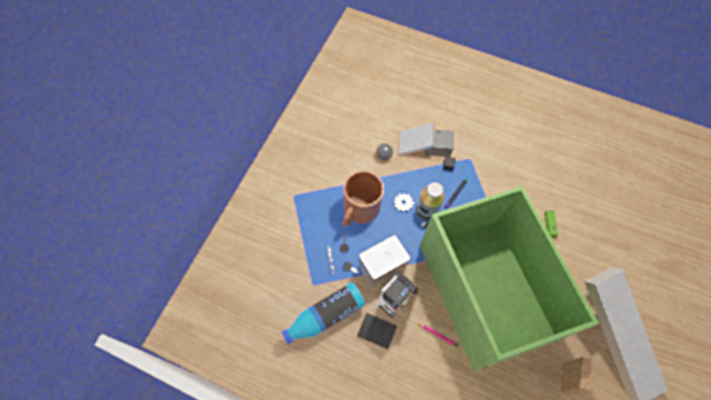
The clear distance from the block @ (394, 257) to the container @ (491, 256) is 5.0 cm.
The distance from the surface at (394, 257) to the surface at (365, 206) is 12.5 cm.
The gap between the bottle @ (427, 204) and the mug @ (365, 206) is 8.1 cm.
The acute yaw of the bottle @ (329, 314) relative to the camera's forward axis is 54°.
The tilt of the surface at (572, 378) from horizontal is 90°.
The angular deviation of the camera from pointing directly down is 25°.
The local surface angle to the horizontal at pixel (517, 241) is 89°.
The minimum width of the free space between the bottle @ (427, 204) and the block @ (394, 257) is 10.0 cm.
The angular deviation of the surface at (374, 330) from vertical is 89°.
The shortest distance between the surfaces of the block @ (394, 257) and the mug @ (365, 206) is 7.7 cm.
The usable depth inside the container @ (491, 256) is 16.7 cm.
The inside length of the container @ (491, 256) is 27.3 cm.
